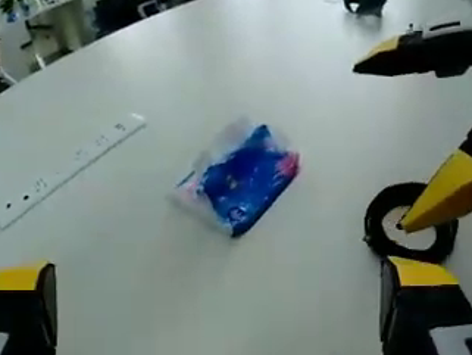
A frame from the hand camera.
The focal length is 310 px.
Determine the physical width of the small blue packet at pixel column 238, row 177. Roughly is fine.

Maybe 9cm.

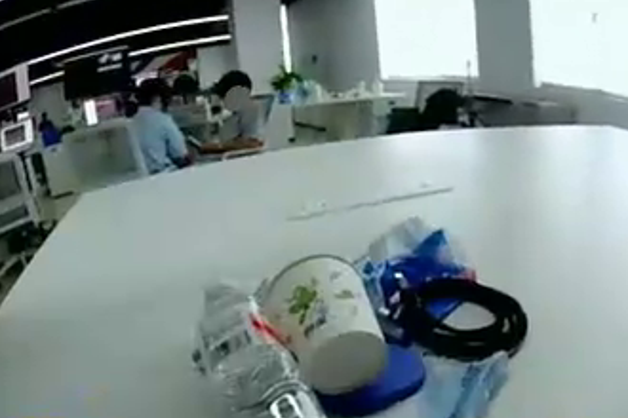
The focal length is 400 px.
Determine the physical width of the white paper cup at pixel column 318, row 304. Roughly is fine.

Maybe 6cm.

